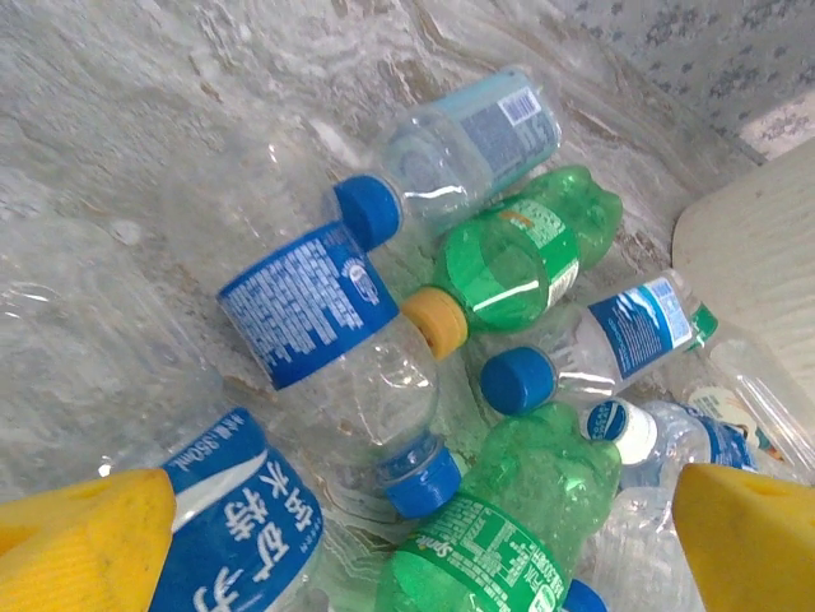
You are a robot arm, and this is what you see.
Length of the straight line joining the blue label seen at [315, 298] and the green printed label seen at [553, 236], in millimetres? 126 millimeters.
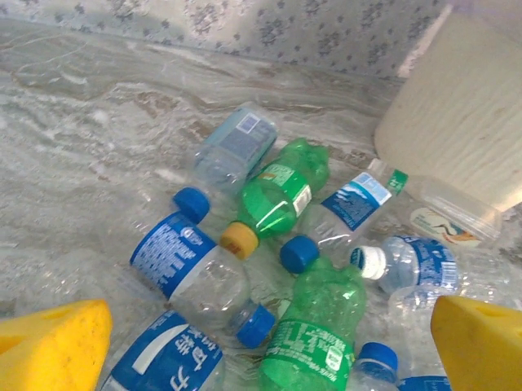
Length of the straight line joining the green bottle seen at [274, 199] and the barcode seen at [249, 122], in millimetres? 99 millimeters.
